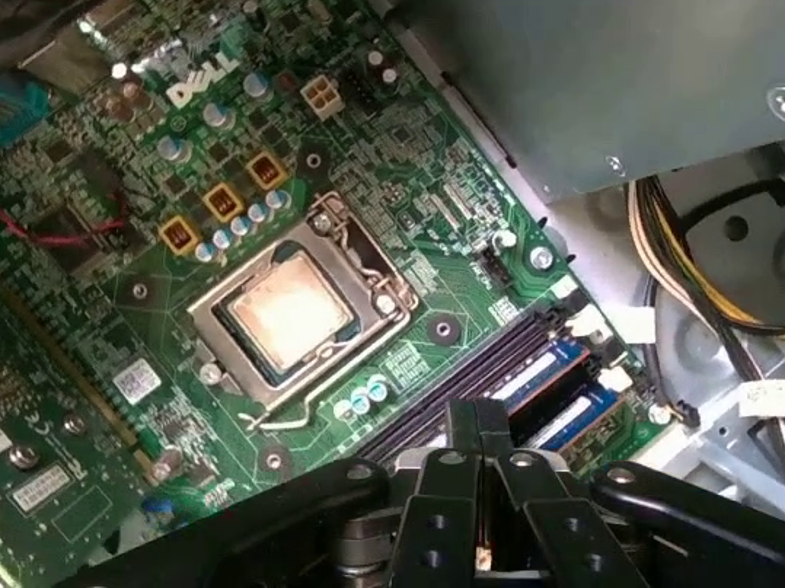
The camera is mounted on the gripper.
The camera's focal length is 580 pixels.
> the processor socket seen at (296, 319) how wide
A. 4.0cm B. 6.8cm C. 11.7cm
B. 6.8cm
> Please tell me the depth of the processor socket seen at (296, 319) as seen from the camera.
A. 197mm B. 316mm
A. 197mm
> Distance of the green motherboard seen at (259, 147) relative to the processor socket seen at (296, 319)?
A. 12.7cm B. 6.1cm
B. 6.1cm
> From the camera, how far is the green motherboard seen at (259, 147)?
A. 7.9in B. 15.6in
A. 7.9in
